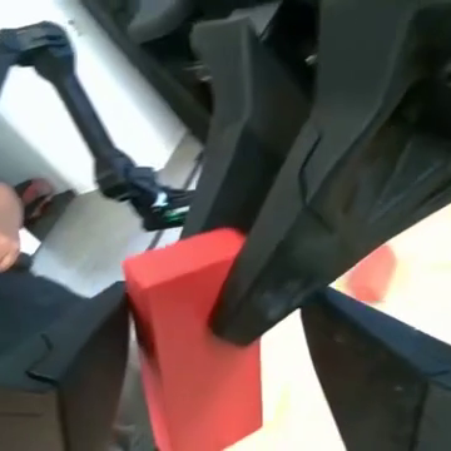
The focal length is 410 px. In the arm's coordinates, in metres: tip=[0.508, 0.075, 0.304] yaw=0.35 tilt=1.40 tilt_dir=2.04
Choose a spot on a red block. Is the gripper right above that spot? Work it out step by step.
Red block: at (202, 371)
Spot straight below the gripper: (222, 295)
Error right in the picture ≈ -0.014 m
Error up in the picture ≈ -0.012 m
Picture right, in the arm's axes = (cos(yaw), sin(yaw)) = (cos(0.35), sin(0.35)) = (0.939, 0.343)
Picture up, in the arm's axes = (-sin(yaw), cos(yaw)) = (-0.343, 0.939)
Move = error right × picture right + error up × picture up = -0.014 × (0.939, 0.343) + (-0.012) × (-0.343, 0.939) = (-0.009, -0.016) m
New position = tip + move = (0.508, 0.075) + (-0.009, -0.016) = (0.499, 0.059) m
Distance to move = √((-0.009)² + (-0.016)²) = 0.018 m
Lined up (within 0.02 m)? 0.018 < 0.02, so yes
